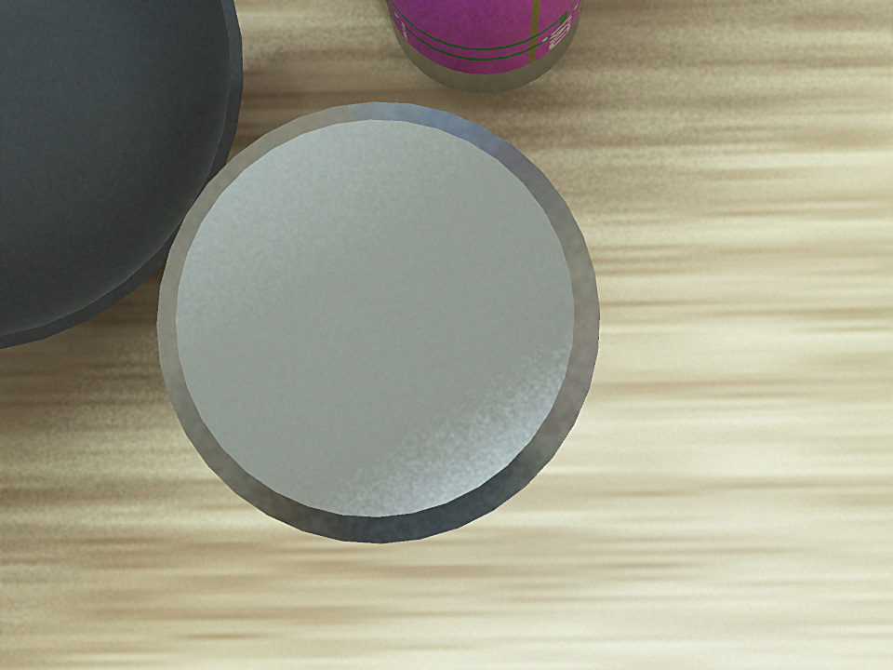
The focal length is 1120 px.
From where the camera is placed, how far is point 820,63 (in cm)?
28.8

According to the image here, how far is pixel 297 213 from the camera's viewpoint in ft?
0.540

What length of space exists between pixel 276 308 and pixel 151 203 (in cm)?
13.2

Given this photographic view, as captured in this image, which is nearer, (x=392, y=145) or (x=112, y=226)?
(x=392, y=145)

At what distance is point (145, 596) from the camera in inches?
11.06

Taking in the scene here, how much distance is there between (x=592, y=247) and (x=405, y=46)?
7.0 cm

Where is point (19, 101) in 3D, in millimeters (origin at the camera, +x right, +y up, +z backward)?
(-111, 61, -292)

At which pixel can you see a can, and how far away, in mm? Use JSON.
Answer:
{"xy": [378, 322], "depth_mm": 162}

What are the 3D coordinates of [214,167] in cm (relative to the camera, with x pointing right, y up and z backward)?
(-5.3, 3.8, -25.7)

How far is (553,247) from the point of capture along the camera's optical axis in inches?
6.39

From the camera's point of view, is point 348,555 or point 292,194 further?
point 348,555

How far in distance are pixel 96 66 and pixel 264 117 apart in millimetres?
46

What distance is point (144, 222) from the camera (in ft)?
0.917

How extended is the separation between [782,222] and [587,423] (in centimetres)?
7.1

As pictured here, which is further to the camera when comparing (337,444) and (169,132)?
(169,132)

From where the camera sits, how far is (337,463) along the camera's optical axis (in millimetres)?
160

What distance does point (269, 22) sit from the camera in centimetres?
29.6

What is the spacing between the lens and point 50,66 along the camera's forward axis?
29.3 cm
